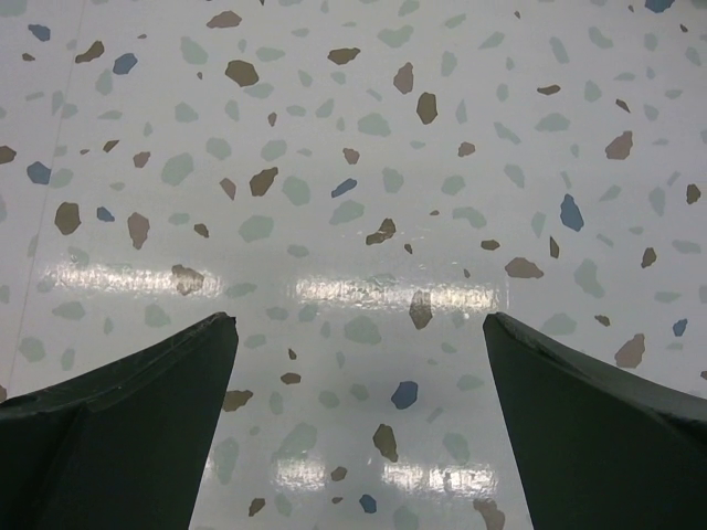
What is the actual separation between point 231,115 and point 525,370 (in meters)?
0.217

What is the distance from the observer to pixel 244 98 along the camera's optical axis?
0.837 ft

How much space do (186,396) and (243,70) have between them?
215 mm

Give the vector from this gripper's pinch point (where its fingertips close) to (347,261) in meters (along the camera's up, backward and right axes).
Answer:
(0.024, -0.089, -0.007)

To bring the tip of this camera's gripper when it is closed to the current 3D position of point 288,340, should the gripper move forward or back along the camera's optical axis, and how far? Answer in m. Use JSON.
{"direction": "forward", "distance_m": 0.081}

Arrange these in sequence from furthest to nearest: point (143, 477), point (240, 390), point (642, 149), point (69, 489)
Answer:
point (642, 149) → point (240, 390) → point (143, 477) → point (69, 489)

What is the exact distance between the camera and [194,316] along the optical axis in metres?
0.232

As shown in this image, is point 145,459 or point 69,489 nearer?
point 69,489

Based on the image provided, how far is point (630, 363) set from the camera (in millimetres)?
231

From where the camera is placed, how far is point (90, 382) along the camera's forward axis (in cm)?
8.7

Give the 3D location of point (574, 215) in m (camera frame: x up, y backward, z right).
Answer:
(0.032, -0.245, 0.121)

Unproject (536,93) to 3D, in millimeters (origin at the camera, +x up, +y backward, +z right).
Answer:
(107, -259, 104)

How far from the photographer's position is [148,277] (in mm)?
235

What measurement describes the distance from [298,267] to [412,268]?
6.2 centimetres

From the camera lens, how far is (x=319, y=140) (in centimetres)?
25.1

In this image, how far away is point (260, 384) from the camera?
226 mm

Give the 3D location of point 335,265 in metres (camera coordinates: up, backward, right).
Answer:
(0.003, -0.238, -0.015)

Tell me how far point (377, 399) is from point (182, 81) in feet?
0.707

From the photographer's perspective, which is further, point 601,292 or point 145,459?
point 601,292

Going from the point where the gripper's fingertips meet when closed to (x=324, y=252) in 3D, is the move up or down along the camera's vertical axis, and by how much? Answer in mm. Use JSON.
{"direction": "up", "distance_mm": 29}

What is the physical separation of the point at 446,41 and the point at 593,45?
9.1 centimetres

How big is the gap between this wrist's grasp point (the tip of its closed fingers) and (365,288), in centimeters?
8.7

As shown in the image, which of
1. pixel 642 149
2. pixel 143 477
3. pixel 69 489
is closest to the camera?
pixel 69 489

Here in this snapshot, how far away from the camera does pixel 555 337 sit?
23.3cm

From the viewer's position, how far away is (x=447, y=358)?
230 mm

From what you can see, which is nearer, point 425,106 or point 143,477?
point 143,477

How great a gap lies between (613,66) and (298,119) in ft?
0.639
